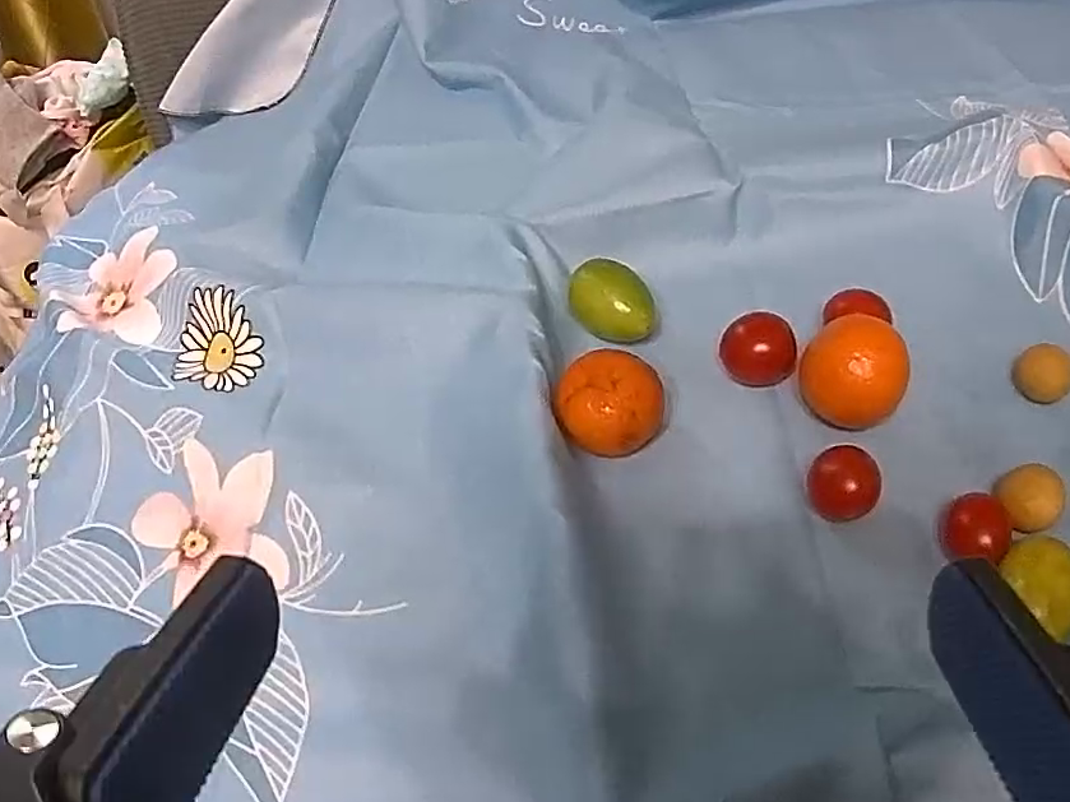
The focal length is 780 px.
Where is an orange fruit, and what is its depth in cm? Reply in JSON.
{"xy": [855, 362], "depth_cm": 28.9}
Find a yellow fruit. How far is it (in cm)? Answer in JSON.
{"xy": [1032, 495], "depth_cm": 25.5}
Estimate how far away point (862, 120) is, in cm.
45.1
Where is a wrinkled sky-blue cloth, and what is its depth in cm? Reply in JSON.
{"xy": [628, 736], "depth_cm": 21.3}
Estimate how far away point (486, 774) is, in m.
0.23
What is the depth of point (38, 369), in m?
0.36
